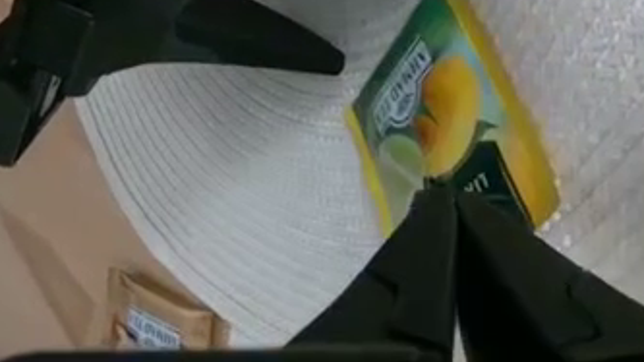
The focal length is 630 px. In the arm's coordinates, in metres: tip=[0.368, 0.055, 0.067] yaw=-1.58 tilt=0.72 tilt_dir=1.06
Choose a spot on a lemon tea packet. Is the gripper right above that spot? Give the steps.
Lemon tea packet: at (439, 124)
Spot straight below the gripper: (596, 175)
Error right in the image ≈ -0.046 m
Error up in the image ≈ 0.011 m
Image right, in the arm's axes = (cos(yaw), sin(yaw)) = (cos(-1.58), sin(-1.58)) = (-0.009, -1.000)
Image up, in the arm's axes = (-sin(yaw), cos(yaw)) = (1.000, -0.009)
Move = error right × image right + error up × image up = -0.046 × (-0.009, -1.000) + 0.011 × (1.000, -0.009) = (0.011, 0.046) m
Goal = tip + move = (0.368, 0.055) + (0.011, 0.046) = (0.379, 0.101) m
Distance to move = √(0.011² + 0.046²) = 0.047 m
Lined up (within 0.02 m)? 0.047 ≥ 0.02, so no
